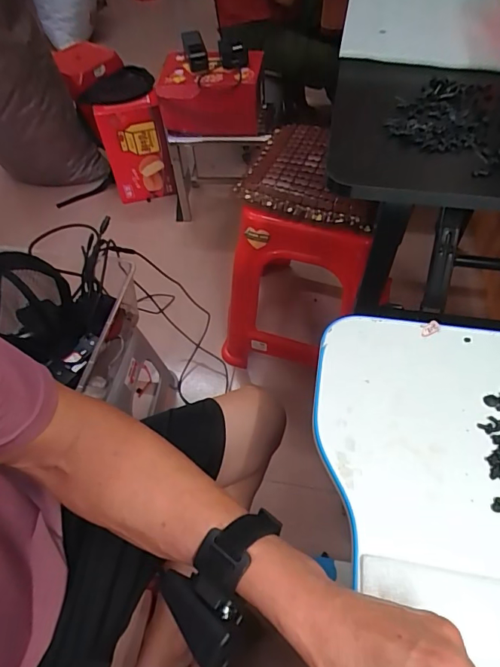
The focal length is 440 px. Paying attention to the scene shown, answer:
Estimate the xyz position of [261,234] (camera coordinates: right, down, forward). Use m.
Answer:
(0.023, -0.197, 0.880)

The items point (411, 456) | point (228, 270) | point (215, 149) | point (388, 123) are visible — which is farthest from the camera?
point (215, 149)

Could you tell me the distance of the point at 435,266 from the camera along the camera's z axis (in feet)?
2.001

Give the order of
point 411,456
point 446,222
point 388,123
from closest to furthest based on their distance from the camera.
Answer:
point 411,456 → point 388,123 → point 446,222

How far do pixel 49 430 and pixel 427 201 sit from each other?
1.344ft

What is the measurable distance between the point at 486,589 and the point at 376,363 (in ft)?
0.667

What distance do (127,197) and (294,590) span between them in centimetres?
163.6

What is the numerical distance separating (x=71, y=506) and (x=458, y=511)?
312 mm

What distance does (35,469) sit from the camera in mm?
356

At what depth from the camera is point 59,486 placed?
35.3cm

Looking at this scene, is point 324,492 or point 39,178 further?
point 39,178

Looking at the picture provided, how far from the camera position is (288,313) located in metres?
1.385

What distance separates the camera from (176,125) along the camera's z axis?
1409mm

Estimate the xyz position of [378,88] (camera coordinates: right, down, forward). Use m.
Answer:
(0.173, -0.331, 0.596)

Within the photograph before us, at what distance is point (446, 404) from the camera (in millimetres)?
414

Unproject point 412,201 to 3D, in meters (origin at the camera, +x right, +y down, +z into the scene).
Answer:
(0.166, -0.136, 0.453)

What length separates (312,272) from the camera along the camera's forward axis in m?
1.458

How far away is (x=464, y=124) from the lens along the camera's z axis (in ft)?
1.628

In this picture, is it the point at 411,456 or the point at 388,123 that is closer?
the point at 411,456

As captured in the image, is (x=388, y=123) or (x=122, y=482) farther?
(x=388, y=123)

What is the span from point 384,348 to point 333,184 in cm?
18.1

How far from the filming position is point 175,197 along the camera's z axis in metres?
1.719

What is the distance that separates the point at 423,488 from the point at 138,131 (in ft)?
4.952
